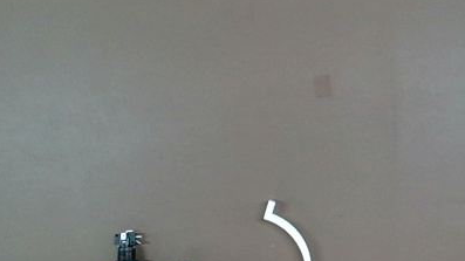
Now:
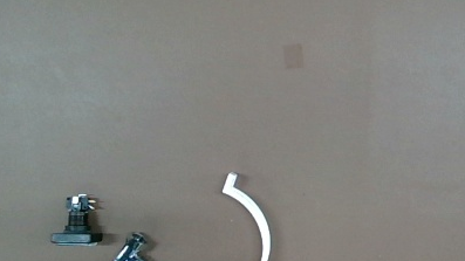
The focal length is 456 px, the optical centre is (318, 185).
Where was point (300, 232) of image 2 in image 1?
[339, 252]
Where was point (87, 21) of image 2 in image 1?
[128, 68]
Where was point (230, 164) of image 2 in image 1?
[268, 192]
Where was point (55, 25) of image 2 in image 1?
[99, 74]
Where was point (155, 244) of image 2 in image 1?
out of view
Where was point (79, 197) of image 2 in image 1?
[126, 233]
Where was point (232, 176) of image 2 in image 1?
[271, 203]
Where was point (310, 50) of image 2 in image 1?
[338, 80]
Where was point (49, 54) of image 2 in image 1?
[94, 101]
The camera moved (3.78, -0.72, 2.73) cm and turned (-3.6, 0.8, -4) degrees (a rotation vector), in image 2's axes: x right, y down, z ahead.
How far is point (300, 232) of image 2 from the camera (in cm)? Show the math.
Same point in image 1: (339, 252)
Lens distortion: small
With the camera's turn undone = (339, 252) rotated by (3.6, -0.8, 4) degrees = (329, 224)
Disparity in x = 329 - 300 = 29 px
Pixels from centre = 329 - 318 = 11 px
Depth = (focal length * move right - pixels from centre * move ahead) / disparity = (456 * 3.78 - 11 * 2.73) / 29 = (1723.68 - 30.03) / 29 = 1693.65 / 29 = 58.4 cm
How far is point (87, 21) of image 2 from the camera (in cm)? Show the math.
Same point in image 1: (128, 68)
Lens distortion: small
With the camera's turn undone = (128, 68) rotated by (3.6, -0.8, 4) degrees = (127, 22)
Disparity in x = 127 - 87 = 40 px
Pixels from centre = 127 - 318 = -191 px
Depth = (focal length * move right - pixels from centre * move ahead) / disparity = (456 * 3.78 - (-191) * 2.73) / 40 = (1723.68 - (-521.43)) / 40 = 2245.11 / 40 = 56.1 cm
